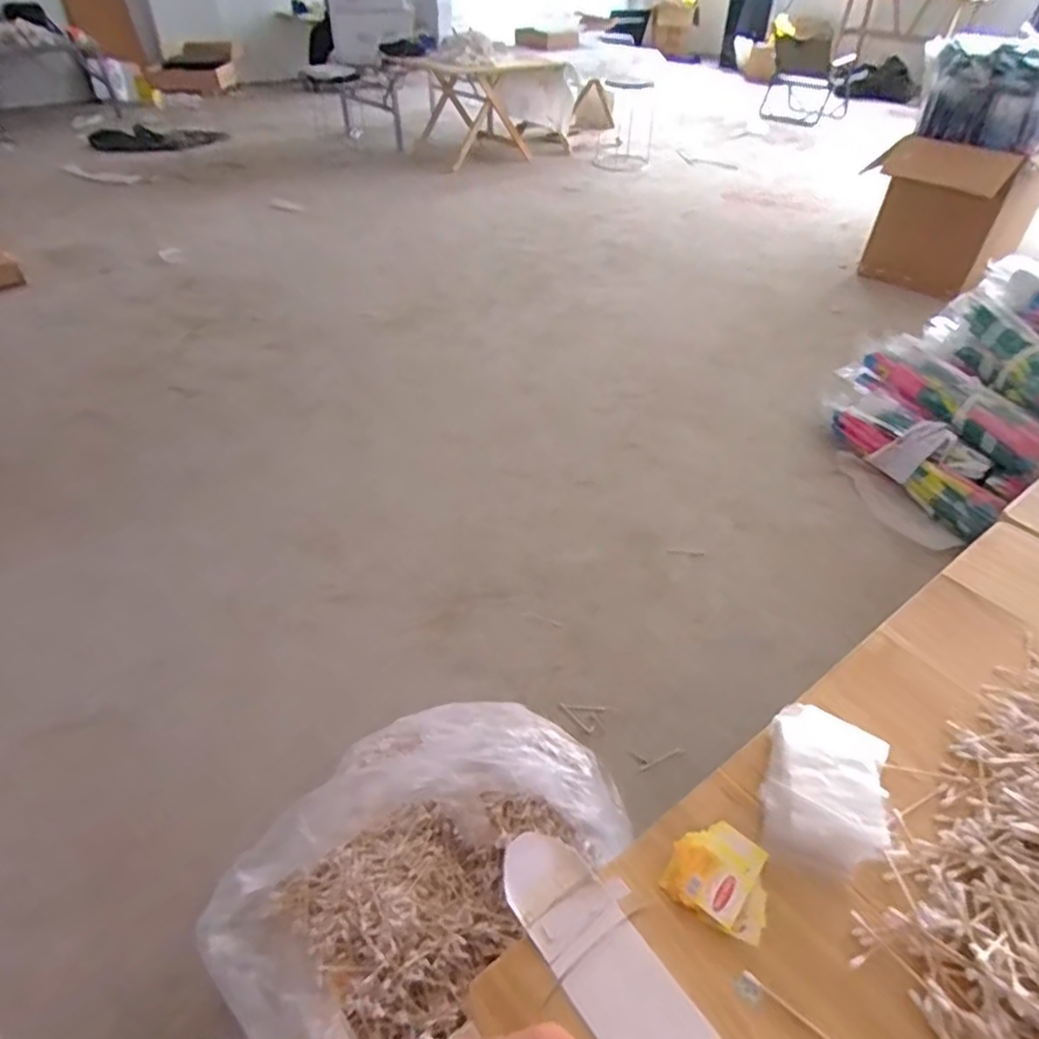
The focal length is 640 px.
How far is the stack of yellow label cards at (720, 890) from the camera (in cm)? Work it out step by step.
Endpoints: (666, 865), (765, 926)
True span ≈ 8.3 cm
Span in the image = √((765 − 666)² + (926 − 865)²) = 116 px
Distance = focal length × true span ÷ span in the image = 640 × 8.3 ÷ 116 = 45.8 cm
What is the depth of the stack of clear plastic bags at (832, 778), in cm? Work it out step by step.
Endpoints: (824, 711), (824, 868)
True span ≈ 11.9 cm
Span in the image = 868 − 711 = 157 px
Distance = focal length × true span ÷ span in the image = 640 × 11.9 ÷ 157 = 48.5 cm
